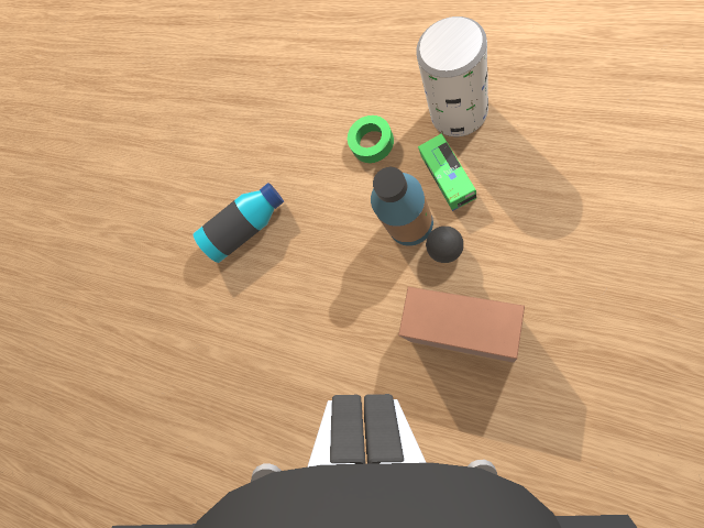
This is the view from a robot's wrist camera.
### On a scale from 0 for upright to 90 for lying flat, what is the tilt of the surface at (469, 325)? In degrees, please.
roughly 90 degrees

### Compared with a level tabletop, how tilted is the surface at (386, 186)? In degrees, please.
roughly 0 degrees

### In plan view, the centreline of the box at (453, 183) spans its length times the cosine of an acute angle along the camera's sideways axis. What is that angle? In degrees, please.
roughly 66 degrees

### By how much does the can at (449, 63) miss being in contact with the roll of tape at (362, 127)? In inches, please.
roughly 1.9 inches

